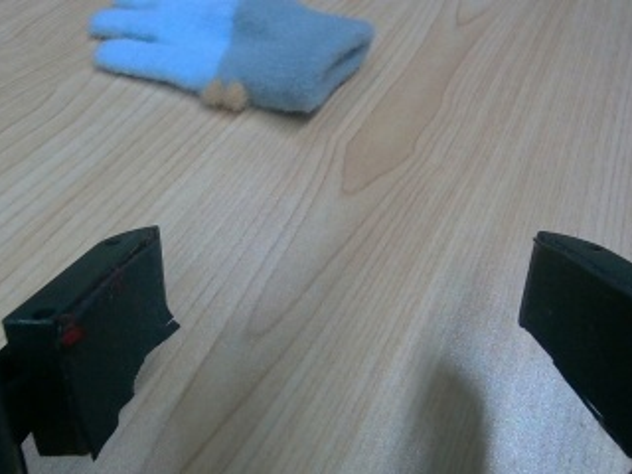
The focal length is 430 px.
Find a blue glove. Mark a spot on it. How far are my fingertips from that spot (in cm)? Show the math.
Where the fingertips would meet: pixel (340, 265), depth ≈ 11.4 cm
Blue glove: pixel (267, 54), depth ≈ 16.8 cm
Forward = object depth - fingertip depth = 16.8 - 11.4 = 5.4 cm
Right of the fingertips ≈ -2.4 cm
Down from the fingertips ≈ -7.9 cm
Straight-line distance = √(forward² + right² + down²) = √(5.4² + (-2.4)² + (-7.9)²) = 9.9 cm
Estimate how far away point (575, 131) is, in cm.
16.7
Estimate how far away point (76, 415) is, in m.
0.064
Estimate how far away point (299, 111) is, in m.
0.171
